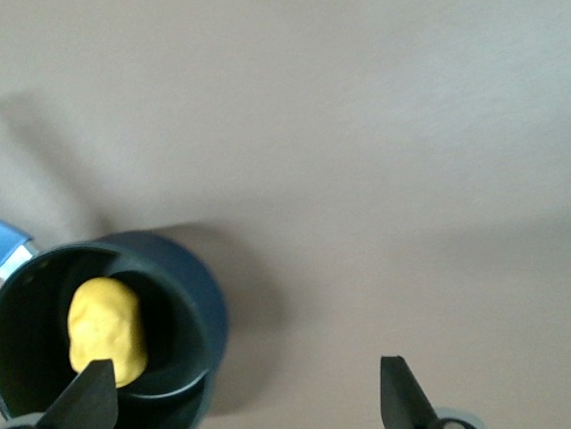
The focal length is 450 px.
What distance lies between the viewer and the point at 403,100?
350mm

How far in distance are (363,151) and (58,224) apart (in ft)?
0.880

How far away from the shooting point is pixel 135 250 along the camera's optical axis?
302 millimetres

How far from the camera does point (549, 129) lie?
343 mm

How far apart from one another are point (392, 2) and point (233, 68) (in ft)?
0.436

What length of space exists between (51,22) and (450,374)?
0.442 metres

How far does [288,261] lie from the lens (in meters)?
0.376

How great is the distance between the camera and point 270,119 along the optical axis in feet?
1.181

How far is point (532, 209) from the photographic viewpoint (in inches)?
13.90

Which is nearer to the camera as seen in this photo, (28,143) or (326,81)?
(326,81)

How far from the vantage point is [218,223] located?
0.375 meters

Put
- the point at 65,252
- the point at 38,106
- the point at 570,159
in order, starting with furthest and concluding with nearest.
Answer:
the point at 38,106 > the point at 570,159 > the point at 65,252

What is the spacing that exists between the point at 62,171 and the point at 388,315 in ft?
0.989

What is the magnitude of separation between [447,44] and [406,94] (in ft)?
0.157

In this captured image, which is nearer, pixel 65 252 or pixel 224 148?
pixel 65 252

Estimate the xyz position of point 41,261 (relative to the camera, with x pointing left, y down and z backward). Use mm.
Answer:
(167, 32, -304)

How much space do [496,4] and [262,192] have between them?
22.9 centimetres

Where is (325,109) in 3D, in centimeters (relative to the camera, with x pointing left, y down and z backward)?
(-3.2, -8.3, -35.5)

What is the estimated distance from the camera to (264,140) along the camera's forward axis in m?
0.363

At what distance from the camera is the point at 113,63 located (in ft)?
1.189

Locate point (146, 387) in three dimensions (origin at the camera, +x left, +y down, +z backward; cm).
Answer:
(12.0, 14.9, -38.8)

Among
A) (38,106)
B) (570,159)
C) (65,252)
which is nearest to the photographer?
(65,252)

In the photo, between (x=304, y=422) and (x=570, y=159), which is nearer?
(x=570, y=159)
